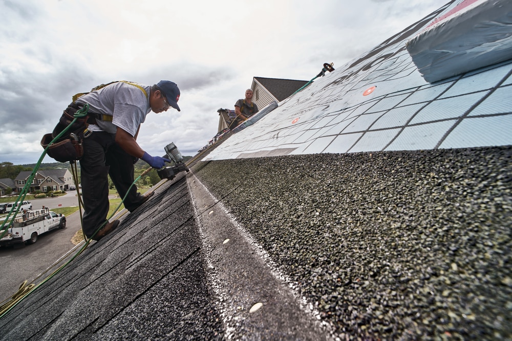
Query: Report the depth value at the dark work pants. [feet]
Result: 6.1
Query: Give me the width of the dark work pants, please. [feet]
Result: 1.4
Query: How wide should I open the fingers to get around the leather tool pouch at (68, 139) (feet)?
Result: 0.9
Query: Quick one: depth of the leather tool pouch at (68, 139) (feet)?
Result: 5.7
Query: Estimate the true distance between the leather tool pouch at (68, 139) and the dark work pants at (98, 178). [feet]
Result: 1.1
